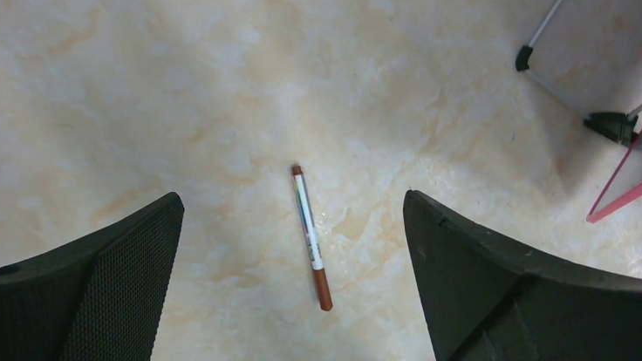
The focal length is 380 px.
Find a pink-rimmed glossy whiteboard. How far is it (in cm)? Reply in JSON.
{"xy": [632, 181], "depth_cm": 35.9}
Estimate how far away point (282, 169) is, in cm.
35.6
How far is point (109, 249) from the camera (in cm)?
9.0
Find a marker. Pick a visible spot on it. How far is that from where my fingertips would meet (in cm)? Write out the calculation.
Where the fingertips would meet: at (293, 200), depth ≈ 14.9 cm
Marker: at (306, 213), depth ≈ 36.0 cm
Ahead = object depth − fingertip depth = 36.0 − 14.9 = 21.1 cm
Right of the fingertips ≈ 1.3 cm
Down from the fingertips ≈ 3.9 cm
Straight-line distance = √(ahead² + right² + down²) = √(21.1² + 1.3² + 3.9²) = 21.5 cm
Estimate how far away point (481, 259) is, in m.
0.085
